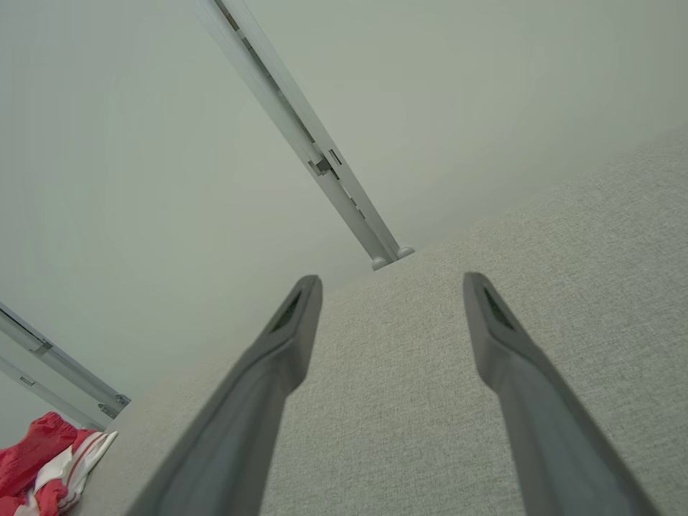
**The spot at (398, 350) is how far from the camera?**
31.8 cm, roughly.

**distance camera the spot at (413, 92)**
That's 62.2 cm.

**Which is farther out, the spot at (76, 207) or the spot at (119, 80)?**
The farther one is the spot at (76, 207).

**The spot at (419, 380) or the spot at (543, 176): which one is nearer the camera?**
The spot at (419, 380) is nearer.

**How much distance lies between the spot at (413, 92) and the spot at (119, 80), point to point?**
I'd say 56.3 cm.

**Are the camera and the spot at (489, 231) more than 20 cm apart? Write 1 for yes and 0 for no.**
1

